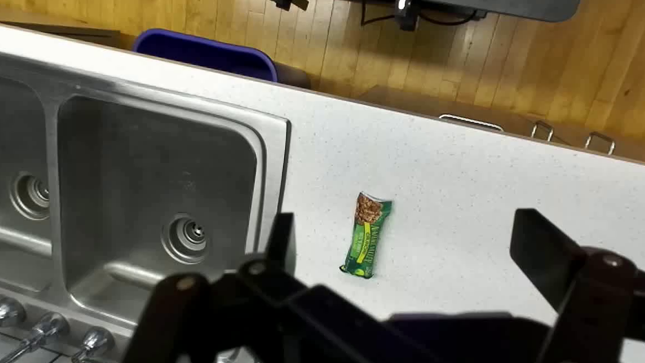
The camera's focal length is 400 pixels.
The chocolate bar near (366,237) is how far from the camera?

58.9 cm.

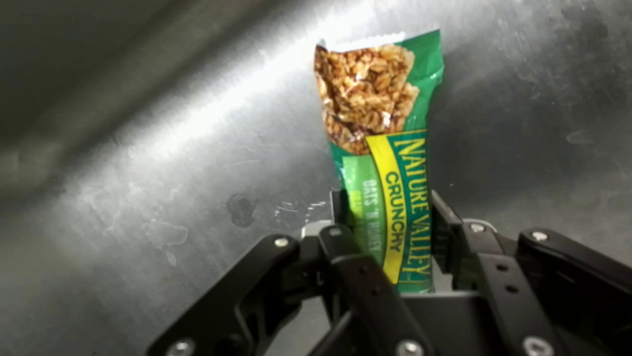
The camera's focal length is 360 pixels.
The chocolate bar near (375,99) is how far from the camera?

13.7 cm.

